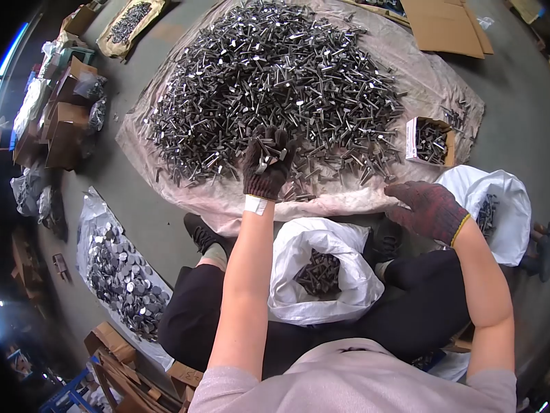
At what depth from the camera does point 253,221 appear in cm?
37.5

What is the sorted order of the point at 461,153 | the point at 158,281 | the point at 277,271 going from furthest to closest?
the point at 158,281
the point at 461,153
the point at 277,271

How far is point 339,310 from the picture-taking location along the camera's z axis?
43.2cm

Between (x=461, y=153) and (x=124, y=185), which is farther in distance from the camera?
(x=124, y=185)

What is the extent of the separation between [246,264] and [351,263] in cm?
20.2

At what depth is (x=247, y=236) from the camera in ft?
1.192

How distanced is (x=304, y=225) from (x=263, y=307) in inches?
10.55

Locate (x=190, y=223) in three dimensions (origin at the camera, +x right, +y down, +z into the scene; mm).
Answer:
(-285, 54, 669)

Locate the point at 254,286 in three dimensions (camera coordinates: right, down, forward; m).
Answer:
(-0.035, 0.127, 0.320)

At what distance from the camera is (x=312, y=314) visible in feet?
1.416

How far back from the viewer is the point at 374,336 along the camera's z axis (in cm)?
35.7

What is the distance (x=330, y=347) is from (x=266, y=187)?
0.340 metres

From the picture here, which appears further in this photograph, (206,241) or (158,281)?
(158,281)

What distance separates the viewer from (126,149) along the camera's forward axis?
75.1cm

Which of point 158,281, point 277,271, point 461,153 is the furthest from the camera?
point 158,281

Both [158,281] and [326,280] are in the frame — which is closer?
[326,280]

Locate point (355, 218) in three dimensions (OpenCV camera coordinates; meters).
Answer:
(0.240, 0.035, 0.599)

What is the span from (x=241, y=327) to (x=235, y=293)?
0.066 m

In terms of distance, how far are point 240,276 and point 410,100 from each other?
724 mm

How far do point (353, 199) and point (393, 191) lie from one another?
0.990 ft

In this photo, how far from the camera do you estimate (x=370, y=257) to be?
565 millimetres

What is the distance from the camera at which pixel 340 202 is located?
1.939 feet

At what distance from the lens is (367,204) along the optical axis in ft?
1.863
